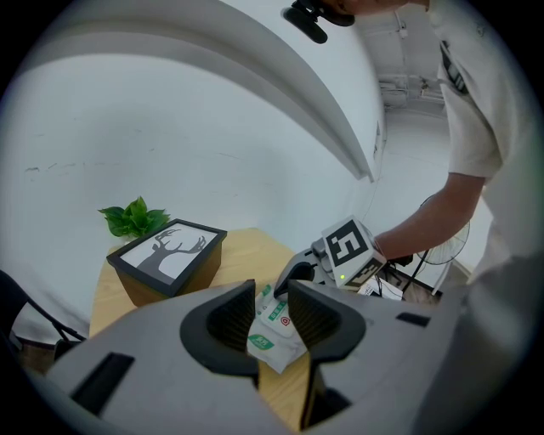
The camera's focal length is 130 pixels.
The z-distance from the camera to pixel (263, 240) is 54.6 centimetres.
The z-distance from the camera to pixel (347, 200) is 158.6 centimetres.
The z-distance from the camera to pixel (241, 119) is 40.7 centimetres.
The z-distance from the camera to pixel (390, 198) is 192.1 centimetres.
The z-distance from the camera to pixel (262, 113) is 44.7 centimetres.
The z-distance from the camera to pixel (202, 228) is 29.5 centimetres.
